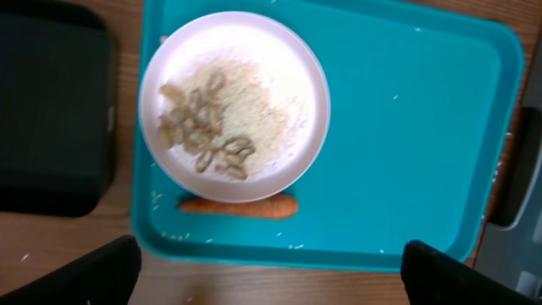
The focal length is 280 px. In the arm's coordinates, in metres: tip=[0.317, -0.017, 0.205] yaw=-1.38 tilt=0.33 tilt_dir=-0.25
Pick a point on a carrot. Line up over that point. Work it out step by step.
Carrot: pixel (277, 207)
Where the gripper would land: (243, 155)
Offset right in the image ~ 0.034 m
Offset up in the image ~ -0.054 m
Image right, in the arm's axes = (cos(yaw), sin(yaw)) = (cos(-1.38), sin(-1.38)) = (0.190, -0.982)
Image up, in the arm's axes = (-sin(yaw), cos(yaw)) = (0.982, 0.190)
Move = offset right * image right + offset up * image up = 0.034 * (0.190, -0.982) + (-0.054) * (0.982, 0.190) = (-0.047, -0.044) m
Target = tip + move = (0.317, -0.017) + (-0.047, -0.044) = (0.270, -0.061) m
Length of the move = sqrt((-0.047)**2 + (-0.044)**2) = 0.064 m
Lined up already (within 0.02 m)? 0.064 >= 0.02, so no
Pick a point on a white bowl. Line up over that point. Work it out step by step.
White bowl: pixel (246, 30)
Where the gripper would land: (243, 155)
Offset right in the image ~ 0.003 m
Offset up in the image ~ 0.126 m
Image right, in the arm's axes = (cos(yaw), sin(yaw)) = (cos(-1.38), sin(-1.38)) = (0.190, -0.982)
Image up, in the arm's axes = (-sin(yaw), cos(yaw)) = (0.982, 0.190)
Move = offset right * image right + offset up * image up = 0.003 * (0.190, -0.982) + 0.126 * (0.982, 0.190) = (0.124, 0.021) m
Target = tip + move = (0.317, -0.017) + (0.124, 0.021) = (0.441, 0.004) m
Length of the move = sqrt(0.124**2 + 0.021**2) = 0.126 m
Lined up already (within 0.02 m)? 0.126 >= 0.02, so no
